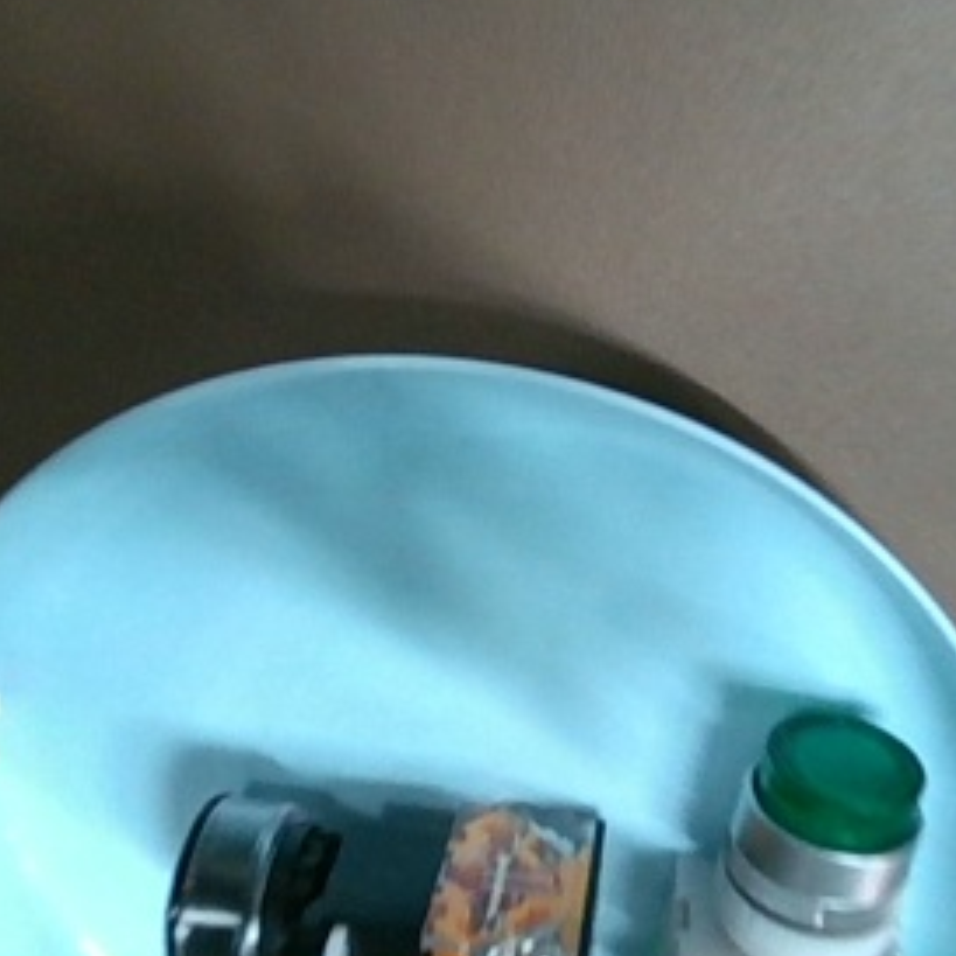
### Horizontally in the photo, is the path from the light blue plate @ x=362, y=576 to the green button @ x=835, y=779 to the right or to the left?
right

### In the robot's view, is the green button @ x=835, y=779 narrower than 4 cm?
Yes

### Looking from the green button @ x=835, y=779 in the image, is the light blue plate @ x=362, y=576 up or down?
up

